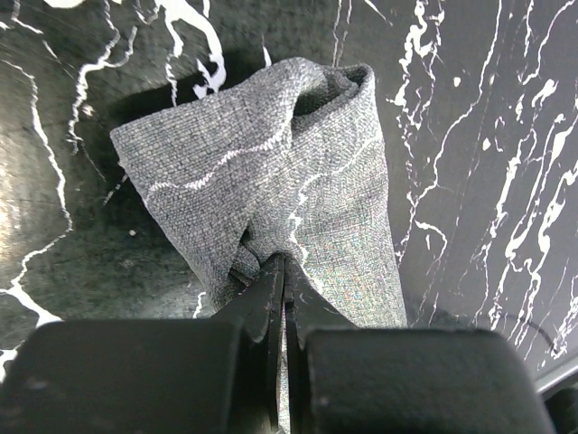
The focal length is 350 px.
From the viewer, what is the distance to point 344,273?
6.21 inches

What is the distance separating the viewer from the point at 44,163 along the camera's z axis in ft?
0.34

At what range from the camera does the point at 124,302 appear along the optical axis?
0.13 metres

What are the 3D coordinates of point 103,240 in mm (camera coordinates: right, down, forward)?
(-65, 7, 121)

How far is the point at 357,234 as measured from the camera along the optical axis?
0.15 m

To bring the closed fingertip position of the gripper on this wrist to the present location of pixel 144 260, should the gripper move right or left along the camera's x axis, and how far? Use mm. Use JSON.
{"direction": "left", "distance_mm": 52}

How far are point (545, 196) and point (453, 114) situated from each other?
13.5 cm

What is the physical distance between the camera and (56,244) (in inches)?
4.51

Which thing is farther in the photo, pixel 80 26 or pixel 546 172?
pixel 546 172

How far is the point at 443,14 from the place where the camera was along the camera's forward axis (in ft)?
0.51

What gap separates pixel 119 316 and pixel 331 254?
87 millimetres

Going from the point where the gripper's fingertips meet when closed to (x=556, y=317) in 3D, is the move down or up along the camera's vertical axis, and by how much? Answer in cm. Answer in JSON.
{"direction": "down", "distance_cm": 8.1}

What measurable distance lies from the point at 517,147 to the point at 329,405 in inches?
9.46

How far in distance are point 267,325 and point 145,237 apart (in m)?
0.07

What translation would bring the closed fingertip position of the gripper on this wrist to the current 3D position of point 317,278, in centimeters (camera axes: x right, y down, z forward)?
(1.4, 0.5, 0.2)

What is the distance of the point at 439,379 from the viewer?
0.03 m

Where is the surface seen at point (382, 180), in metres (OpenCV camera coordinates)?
(0.039, -0.017, 0.147)

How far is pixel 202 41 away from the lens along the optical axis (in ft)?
0.37

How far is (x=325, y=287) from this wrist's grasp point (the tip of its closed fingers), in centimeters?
2.1

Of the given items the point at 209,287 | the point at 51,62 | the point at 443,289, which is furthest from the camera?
the point at 443,289

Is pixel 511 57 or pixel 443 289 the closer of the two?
pixel 511 57

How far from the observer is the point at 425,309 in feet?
0.77

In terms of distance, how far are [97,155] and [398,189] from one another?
136mm

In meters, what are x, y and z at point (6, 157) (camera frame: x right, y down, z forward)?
(-0.082, -0.018, 0.100)

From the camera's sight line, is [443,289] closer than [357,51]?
No

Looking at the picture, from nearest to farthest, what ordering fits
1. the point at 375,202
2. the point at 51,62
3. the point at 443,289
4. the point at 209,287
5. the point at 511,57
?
the point at 51,62 → the point at 209,287 → the point at 375,202 → the point at 511,57 → the point at 443,289

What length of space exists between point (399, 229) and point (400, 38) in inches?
3.70
